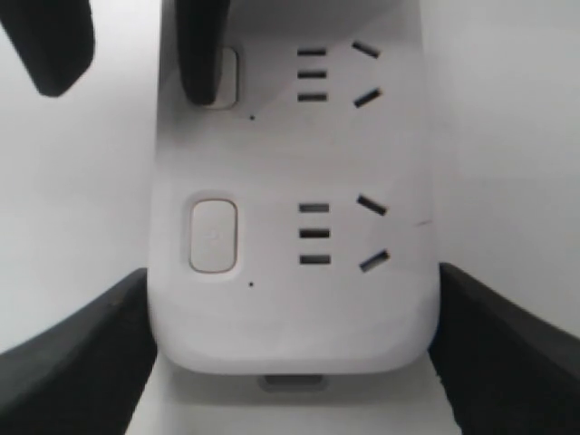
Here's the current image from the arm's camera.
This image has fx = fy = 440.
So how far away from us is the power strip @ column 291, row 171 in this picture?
Its depth is about 4.4 in.
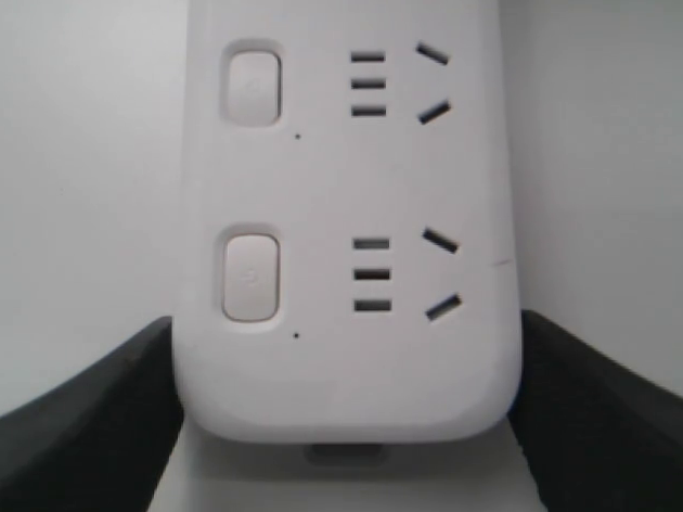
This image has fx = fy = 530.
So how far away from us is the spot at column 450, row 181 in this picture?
Its depth is about 4.4 in.
